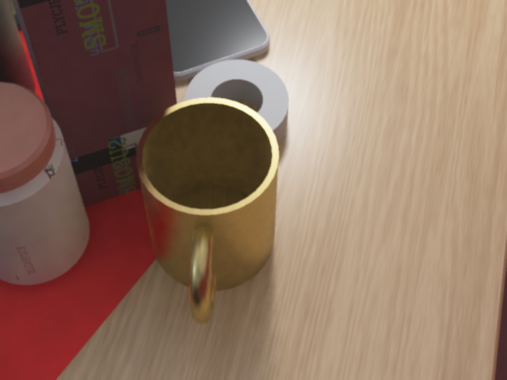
How far does the surface at 80,172 lie from the point of view of this shot?

approx. 485 mm

Which is closer to where the photo was taken from, the surface at 218,135 or the surface at 38,169?

the surface at 38,169

How much farther from the viewer is the surface at 205,83 than the surface at 220,379?

approx. 80 mm

In this image, is the mug at 207,175 over 200 mm away from the camera? (Y/N)

Y

between the surface at 350,138 and the surface at 101,60 which is further from camera

the surface at 350,138

Straight-line distance, the surface at 220,379 to the mug at 207,175?

approx. 119 mm

Now find how far the surface at 350,138 is from the surface at 218,135.

approx. 103 mm

distance the surface at 101,60 and the surface at 205,83

approx. 129 mm

